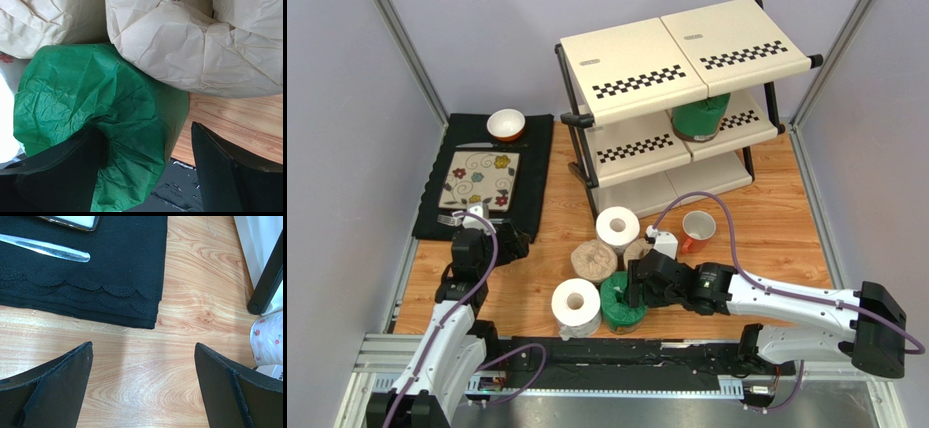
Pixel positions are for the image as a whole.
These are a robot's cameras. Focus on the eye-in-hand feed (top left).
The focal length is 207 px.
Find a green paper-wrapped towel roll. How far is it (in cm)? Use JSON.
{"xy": [89, 95], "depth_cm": 10.6}
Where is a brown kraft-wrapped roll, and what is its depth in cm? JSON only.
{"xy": [233, 52], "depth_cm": 8.7}
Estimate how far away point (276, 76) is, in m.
0.084
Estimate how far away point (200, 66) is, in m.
0.093
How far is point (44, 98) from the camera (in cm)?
11.1
